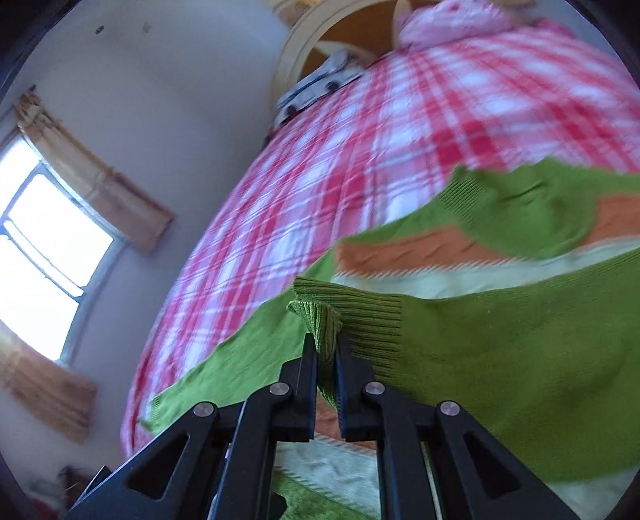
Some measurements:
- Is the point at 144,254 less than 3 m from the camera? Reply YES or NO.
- YES
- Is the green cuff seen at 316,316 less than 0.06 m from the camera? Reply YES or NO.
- NO
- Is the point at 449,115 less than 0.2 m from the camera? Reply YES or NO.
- NO
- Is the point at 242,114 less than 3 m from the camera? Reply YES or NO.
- YES
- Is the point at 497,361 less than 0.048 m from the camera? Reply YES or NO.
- NO
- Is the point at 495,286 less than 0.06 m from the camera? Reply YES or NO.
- NO
